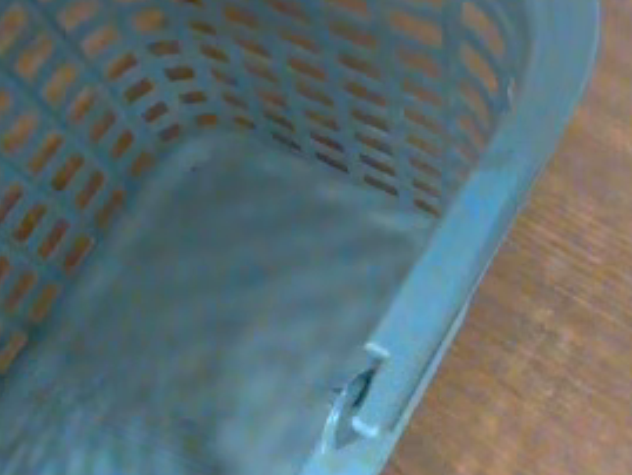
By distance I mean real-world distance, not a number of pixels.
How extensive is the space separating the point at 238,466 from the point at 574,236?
25.4 centimetres

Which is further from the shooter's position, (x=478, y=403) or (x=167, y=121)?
(x=167, y=121)

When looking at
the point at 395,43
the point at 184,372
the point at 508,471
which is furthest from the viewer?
the point at 184,372

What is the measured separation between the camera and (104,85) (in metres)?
0.46

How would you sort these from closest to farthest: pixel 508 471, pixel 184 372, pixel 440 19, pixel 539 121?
1. pixel 539 121
2. pixel 440 19
3. pixel 508 471
4. pixel 184 372

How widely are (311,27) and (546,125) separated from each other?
17.7cm

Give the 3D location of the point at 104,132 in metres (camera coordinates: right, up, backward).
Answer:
(-0.132, 0.066, -0.491)

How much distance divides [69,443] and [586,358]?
32.1 centimetres

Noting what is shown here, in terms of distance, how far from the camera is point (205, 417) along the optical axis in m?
0.47

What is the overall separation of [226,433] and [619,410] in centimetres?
23.3

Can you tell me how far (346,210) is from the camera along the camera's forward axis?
0.49 meters

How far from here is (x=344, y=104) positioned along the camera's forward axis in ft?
1.33

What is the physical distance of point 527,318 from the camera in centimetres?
47.1

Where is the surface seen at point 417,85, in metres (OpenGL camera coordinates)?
(0.046, 0.069, -0.346)

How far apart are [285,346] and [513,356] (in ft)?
0.46

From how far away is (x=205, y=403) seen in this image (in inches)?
18.46

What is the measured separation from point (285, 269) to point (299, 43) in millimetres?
160

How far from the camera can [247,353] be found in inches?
18.69

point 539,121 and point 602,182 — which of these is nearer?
point 539,121

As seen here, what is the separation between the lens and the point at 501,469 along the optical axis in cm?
44.2

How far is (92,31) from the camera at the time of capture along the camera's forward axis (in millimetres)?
438

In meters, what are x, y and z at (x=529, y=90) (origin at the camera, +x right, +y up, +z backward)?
(0.061, 0.042, -0.212)
